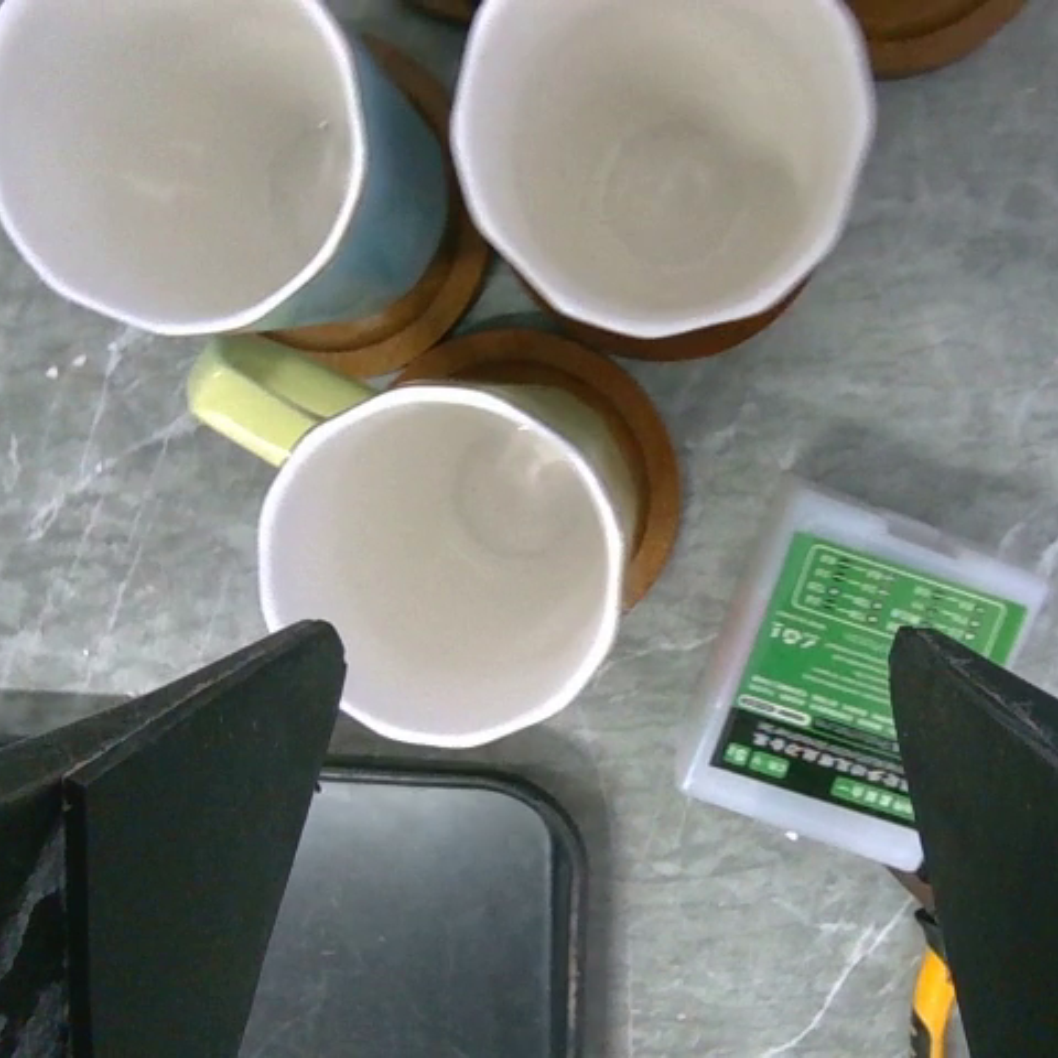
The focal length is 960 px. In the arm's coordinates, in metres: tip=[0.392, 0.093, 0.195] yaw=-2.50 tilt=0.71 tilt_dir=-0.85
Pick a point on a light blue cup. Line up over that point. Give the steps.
Light blue cup: pixel (217, 166)
Spot straight below the gripper: (673, 495)
Gap right in the image ≈ -0.118 m
Gap up in the image ≈ 0.094 m
Image right, in the arm's axes = (cos(yaw), sin(yaw)) = (cos(-2.50), sin(-2.50)) = (-0.801, -0.598)
Image up, in the arm's axes = (-sin(yaw), cos(yaw)) = (0.598, -0.801)
Move = gap right × image right + gap up × image up = -0.118 × (-0.801, -0.598) + 0.094 × (0.598, -0.801) = (0.151, -0.005) m
Goal = tip + move = (0.392, 0.093) + (0.151, -0.005) = (0.543, 0.088) m
Distance to move = √(0.151² + (-0.005)²) = 0.151 m
Lined up before moving (within 0.02 m)? 0.151 ≥ 0.02, so no
